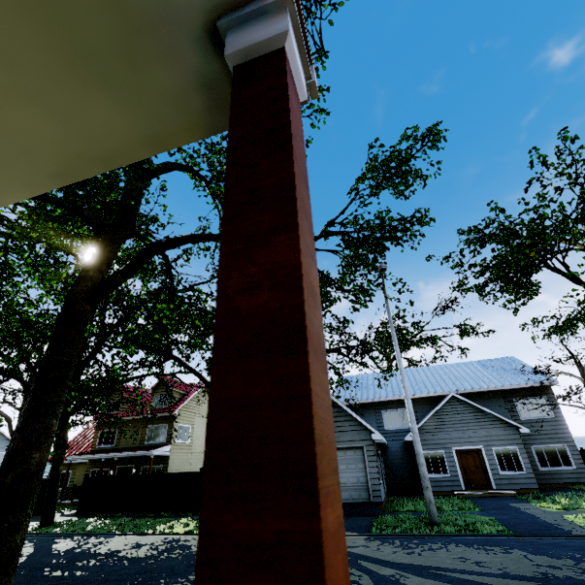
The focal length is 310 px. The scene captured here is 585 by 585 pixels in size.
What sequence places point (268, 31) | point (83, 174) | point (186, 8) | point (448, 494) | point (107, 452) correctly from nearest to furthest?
point (268, 31)
point (186, 8)
point (83, 174)
point (448, 494)
point (107, 452)

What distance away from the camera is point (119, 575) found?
7.94m

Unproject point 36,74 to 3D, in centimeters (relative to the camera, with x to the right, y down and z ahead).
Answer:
(-75, -63, 91)

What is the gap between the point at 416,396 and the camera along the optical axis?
23.0 meters

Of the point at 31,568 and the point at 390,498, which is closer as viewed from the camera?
the point at 31,568

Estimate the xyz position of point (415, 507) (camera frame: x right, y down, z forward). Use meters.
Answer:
(5.81, 10.19, 14.55)

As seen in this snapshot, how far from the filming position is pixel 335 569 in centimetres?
30

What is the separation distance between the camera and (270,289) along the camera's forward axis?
1.39ft

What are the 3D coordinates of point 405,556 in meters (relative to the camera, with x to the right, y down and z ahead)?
(3.03, 7.13, 8.29)

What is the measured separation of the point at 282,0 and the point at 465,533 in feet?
46.3

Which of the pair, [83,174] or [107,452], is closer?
[83,174]

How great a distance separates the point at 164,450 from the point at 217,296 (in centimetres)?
2797

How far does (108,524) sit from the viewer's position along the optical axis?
48.4 feet

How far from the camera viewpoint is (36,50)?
0.86 metres

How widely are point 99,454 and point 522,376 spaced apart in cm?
3230

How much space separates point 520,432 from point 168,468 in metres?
24.2

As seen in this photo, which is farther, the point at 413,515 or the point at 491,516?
the point at 413,515

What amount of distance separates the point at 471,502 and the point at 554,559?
9282 mm

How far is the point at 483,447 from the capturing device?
61.0 feet

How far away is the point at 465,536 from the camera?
10099mm

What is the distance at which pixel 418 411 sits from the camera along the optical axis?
908 inches

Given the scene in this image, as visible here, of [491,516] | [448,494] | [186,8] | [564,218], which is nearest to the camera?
[186,8]

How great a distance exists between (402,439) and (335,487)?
2582 cm
